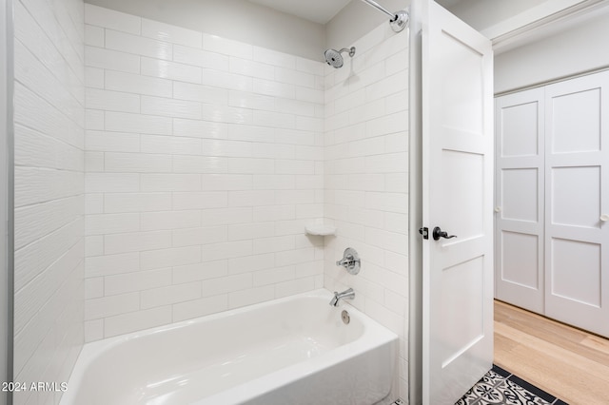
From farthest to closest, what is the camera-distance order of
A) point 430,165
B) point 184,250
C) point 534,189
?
point 534,189
point 184,250
point 430,165

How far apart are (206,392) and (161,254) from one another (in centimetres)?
83

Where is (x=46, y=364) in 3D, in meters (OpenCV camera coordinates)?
(-0.88, 0.55, 0.92)

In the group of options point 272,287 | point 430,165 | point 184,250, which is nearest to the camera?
point 430,165

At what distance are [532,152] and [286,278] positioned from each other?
8.38 feet

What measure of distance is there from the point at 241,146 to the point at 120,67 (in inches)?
30.4

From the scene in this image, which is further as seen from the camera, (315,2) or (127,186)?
(315,2)

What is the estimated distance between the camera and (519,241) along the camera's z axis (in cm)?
268

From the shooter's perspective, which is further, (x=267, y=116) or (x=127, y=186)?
(x=267, y=116)

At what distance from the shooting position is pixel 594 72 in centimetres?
216

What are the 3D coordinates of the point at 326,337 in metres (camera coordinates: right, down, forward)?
(0.16, 0.96, 1.93)

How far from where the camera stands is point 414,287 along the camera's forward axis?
4.85 feet

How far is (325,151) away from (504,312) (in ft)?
7.70

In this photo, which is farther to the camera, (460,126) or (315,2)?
(315,2)

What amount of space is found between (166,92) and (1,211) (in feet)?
3.83

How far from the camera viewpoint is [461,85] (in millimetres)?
1494

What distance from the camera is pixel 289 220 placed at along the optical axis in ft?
6.72

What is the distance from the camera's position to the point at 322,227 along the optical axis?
2.09 m

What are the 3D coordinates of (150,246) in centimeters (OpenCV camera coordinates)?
(-91, 26, 160)

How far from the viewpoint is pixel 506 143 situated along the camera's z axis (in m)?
2.72

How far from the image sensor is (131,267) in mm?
1555

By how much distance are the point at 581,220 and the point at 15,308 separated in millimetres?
3463

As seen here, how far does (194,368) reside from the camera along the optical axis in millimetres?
1652
